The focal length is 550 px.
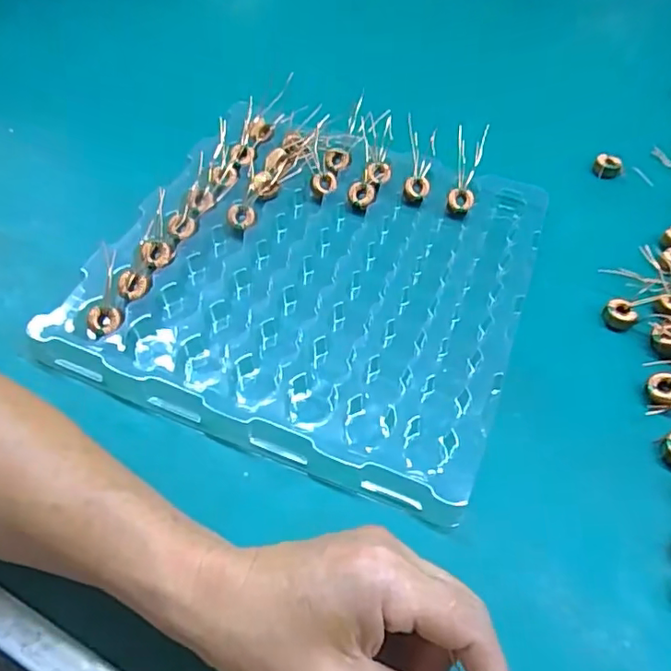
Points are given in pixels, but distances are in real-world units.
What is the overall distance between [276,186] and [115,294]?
0.153m

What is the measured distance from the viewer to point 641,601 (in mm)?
293

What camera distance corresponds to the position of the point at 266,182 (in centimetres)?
43.8

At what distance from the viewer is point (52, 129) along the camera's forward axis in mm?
533

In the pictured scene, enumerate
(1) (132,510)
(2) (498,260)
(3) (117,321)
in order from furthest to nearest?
1. (2) (498,260)
2. (3) (117,321)
3. (1) (132,510)

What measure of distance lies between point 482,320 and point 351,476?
0.480ft

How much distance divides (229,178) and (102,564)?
0.303m

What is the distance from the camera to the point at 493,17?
3.952 feet

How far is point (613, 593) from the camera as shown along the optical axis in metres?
0.295

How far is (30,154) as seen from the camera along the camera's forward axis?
50.0 cm

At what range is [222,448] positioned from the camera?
0.333m

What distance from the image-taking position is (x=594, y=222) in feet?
1.481

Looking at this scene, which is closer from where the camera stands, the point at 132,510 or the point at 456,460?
the point at 132,510

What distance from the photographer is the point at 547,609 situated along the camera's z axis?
0.291 m

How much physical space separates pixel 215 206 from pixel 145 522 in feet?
0.839

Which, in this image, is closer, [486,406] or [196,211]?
[486,406]

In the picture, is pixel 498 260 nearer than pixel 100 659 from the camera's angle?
No

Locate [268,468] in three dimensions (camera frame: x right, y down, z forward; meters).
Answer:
(-0.039, 0.079, 0.327)

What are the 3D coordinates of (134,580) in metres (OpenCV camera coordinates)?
(-0.085, 0.104, 0.234)

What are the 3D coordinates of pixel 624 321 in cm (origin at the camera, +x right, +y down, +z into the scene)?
(20.4, -1.0, 39.0)

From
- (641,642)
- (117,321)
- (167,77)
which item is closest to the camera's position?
(641,642)

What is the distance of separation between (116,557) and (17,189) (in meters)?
0.352

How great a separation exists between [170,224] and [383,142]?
199 mm
